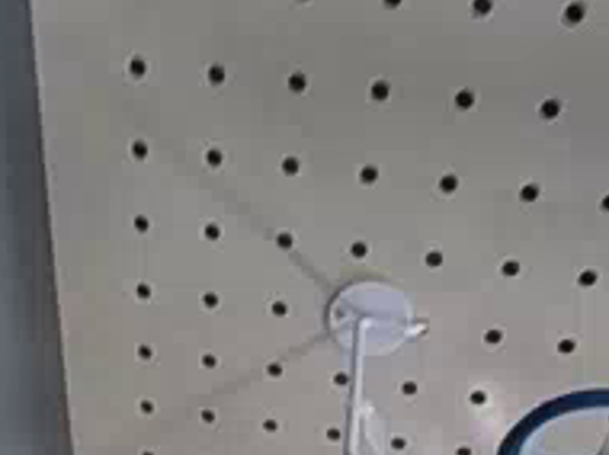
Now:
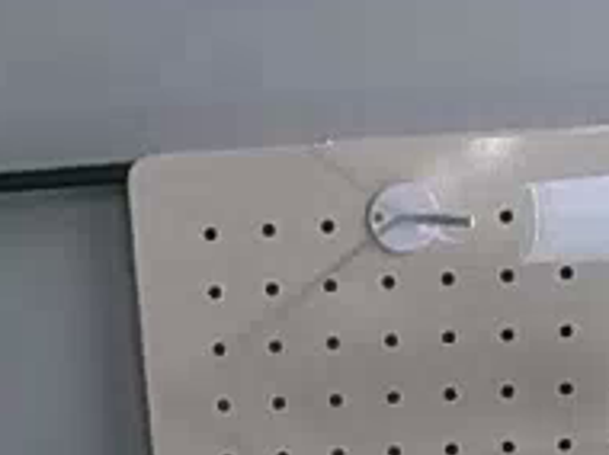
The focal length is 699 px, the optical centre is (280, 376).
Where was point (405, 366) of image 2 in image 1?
[407, 44]
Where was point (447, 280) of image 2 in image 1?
out of view
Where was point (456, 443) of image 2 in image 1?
[457, 177]
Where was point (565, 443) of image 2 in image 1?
out of view
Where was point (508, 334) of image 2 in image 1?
[575, 13]
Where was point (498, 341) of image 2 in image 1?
[557, 22]
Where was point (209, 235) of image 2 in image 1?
out of view
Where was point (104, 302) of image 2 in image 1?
out of view
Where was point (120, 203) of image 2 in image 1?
out of view
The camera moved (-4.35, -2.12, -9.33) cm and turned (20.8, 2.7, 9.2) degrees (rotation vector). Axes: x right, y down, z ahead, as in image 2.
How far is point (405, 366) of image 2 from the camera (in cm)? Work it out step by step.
Same point in image 1: (407, 44)
Lens distortion: small
Corrected for the turn = (407, 44) rotated by (-20.8, -2.7, -9.2) degrees = (333, 308)
Disparity in x = 333 - 405 = -72 px
Pixels from centre = 333 - 280 = 53 px
Depth = (focal length * move right - pixels from centre * move ahead) / disparity = (699 * (-4.35) - 53 * (-9.33)) / (-72) = (-3040.65 - (-494.49)) / (-72) = -2546.16 / (-72) = 35.4 cm
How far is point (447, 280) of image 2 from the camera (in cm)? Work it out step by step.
Same point in image 1: out of view, so can't triangulate
Estimated depth: about 34.2 cm
